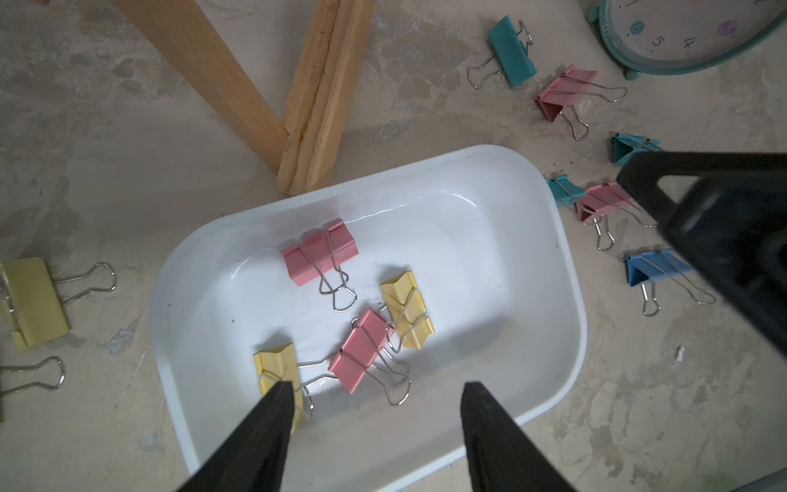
1. Counting the yellow clip @ column 276, row 362 and the teal clock @ column 681, row 43, how many lie further right in the image than the teal clock @ column 681, row 43: none or one?
none
2. In pixel coordinates where y counts downward from the top row, which of the yellow clip @ column 276, row 362 or the teal clock @ column 681, row 43 has the larger y value?
the yellow clip
3. To check whether a tray fits between them, you run a ruler from the yellow clip @ column 276, row 362 toward the teal clock @ column 681, row 43. Which way in the picture does it point, right or left?
right
4. Printing this photo line by line beginning at the top, would the yellow clip @ column 276, row 362 start printing later than the teal clock @ column 681, row 43?
yes
